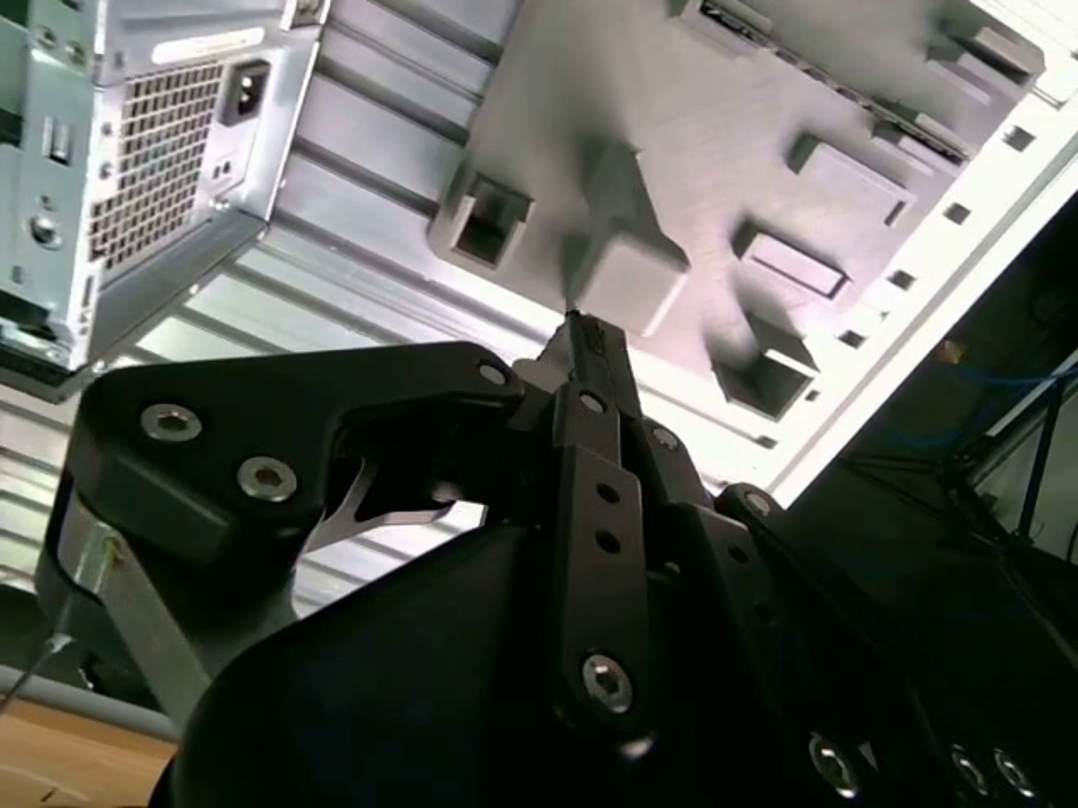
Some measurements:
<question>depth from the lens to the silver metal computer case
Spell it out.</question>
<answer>Twenty-two centimetres.</answer>
